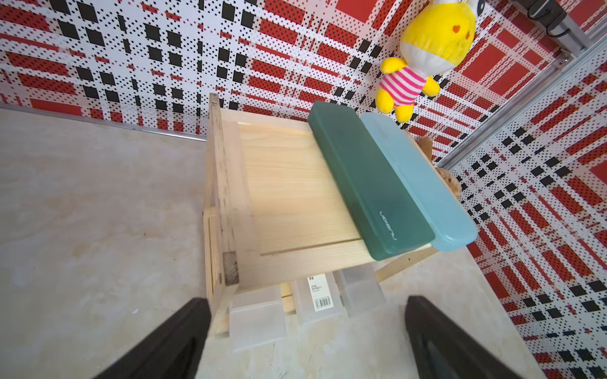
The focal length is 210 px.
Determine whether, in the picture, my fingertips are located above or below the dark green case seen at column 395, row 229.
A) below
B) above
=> A)
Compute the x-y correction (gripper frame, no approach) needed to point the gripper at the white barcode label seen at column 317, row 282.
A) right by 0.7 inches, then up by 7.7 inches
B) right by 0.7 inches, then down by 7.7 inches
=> B)
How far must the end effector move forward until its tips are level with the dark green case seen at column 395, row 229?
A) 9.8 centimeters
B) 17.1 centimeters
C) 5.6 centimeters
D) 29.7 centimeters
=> A)
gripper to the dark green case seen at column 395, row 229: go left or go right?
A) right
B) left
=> A)
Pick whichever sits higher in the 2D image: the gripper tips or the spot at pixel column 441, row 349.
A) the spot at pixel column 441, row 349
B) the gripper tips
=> B)
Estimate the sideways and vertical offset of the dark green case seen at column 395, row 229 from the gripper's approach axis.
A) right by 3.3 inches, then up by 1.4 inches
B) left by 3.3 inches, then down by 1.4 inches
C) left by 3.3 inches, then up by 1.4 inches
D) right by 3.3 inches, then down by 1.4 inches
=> D)
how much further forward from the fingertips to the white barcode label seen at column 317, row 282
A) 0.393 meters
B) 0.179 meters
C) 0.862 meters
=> B)
